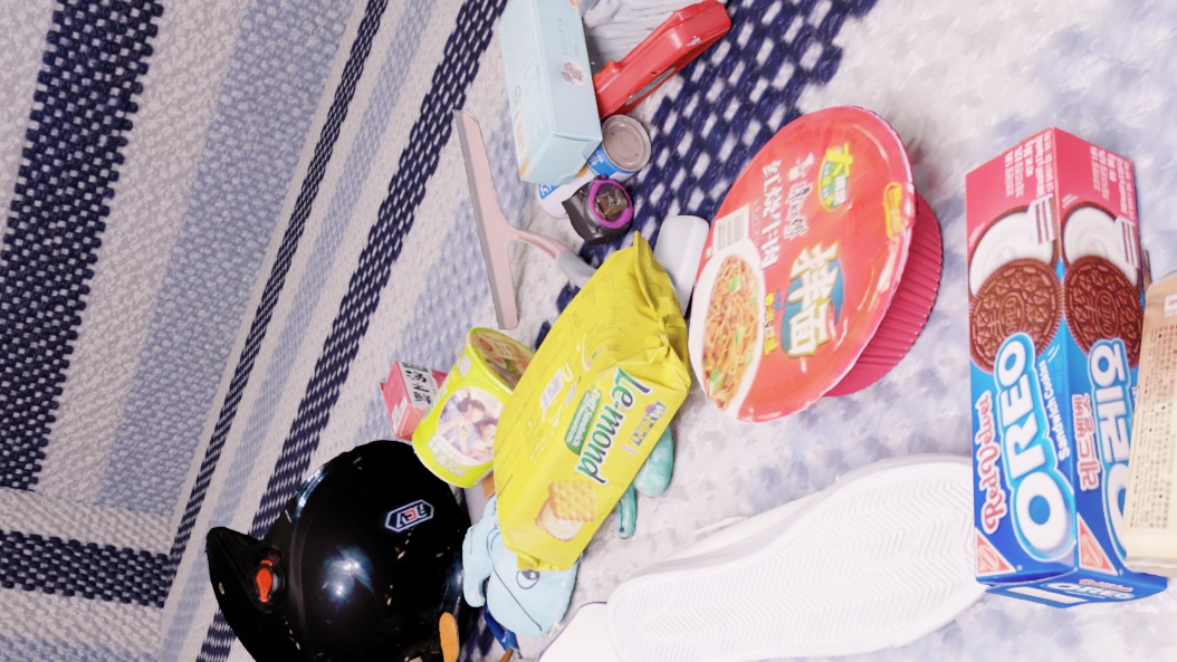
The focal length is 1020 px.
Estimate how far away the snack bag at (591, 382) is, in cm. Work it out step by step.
Opposite edges: (670, 276), (503, 541)
True size ≈ 24.3 cm
Size in pixels = √((670 - 503)² + (541 - 276)²) = 313 px
Distance from the camera = focal length · true size / size in pixels = 1020 · 24.3 / 313 = 79.2 cm
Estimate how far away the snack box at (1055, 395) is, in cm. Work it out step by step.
Opposite edges: (1042, 131), (1073, 604)
True size ≈ 21.3 cm
Size in pixels = √((1073 - 1042)² + (604 - 131)²) = 474 px
Distance from the camera = focal length · true size / size in pixels = 1020 · 21.3 / 474 = 45.8 cm
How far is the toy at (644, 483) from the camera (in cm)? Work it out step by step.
Opposite edges: (674, 444), (617, 533)
True size ≈ 8.1 cm
Size in pixels = √((674 - 617)² + (533 - 444)²) = 106 px
Distance from the camera = focal length · true size / size in pixels = 1020 · 8.1 / 106 = 77.9 cm
